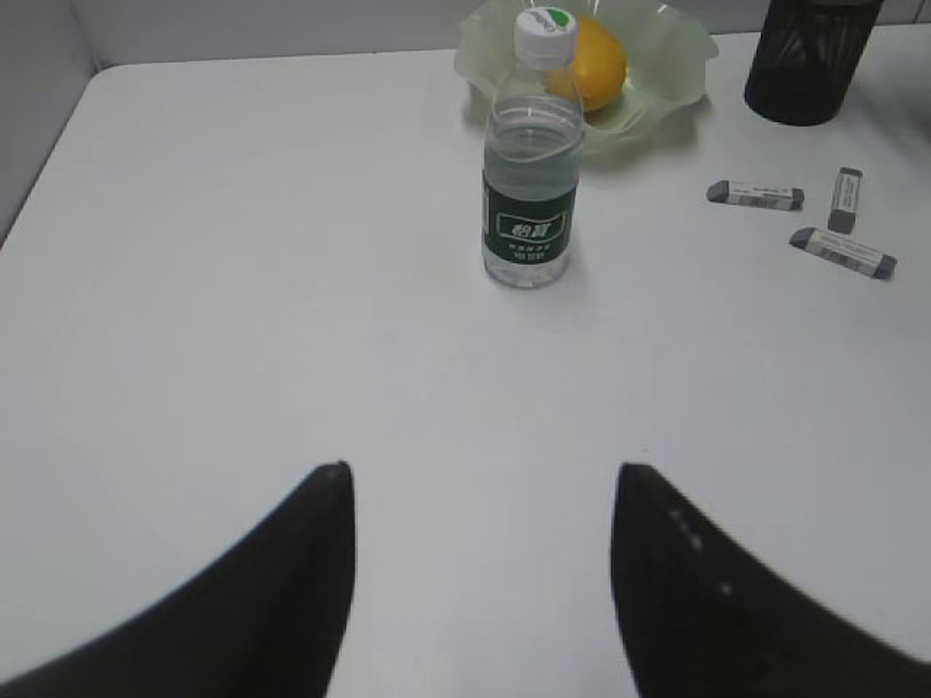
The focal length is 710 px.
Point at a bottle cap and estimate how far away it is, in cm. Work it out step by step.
Location: (544, 29)
Edge pixels: (515, 38), (576, 38)
Apparent span = 576 - 515 = 61 px
True span ≈ 3.1 cm
Distance = focal length * true span / apparent span = 710 * 3.1 / 61 = 36.1 cm
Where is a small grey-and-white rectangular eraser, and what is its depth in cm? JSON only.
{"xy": [841, 218], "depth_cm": 51.2}
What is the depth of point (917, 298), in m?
0.47
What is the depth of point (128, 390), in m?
0.43
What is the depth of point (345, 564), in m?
0.11
